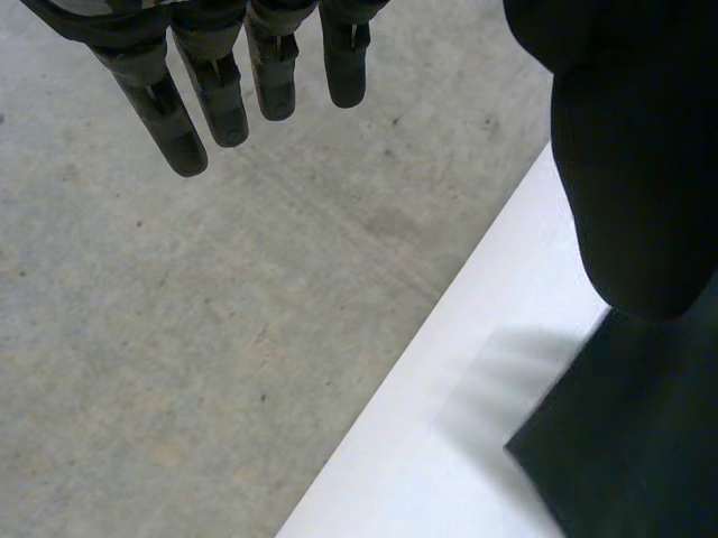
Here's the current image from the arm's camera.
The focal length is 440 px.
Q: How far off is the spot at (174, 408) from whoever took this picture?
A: 464 millimeters
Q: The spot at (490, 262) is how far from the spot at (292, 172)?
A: 240 millimeters
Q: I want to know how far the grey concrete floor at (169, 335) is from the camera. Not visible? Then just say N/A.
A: 466 millimeters
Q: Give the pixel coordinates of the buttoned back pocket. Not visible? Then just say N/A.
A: N/A
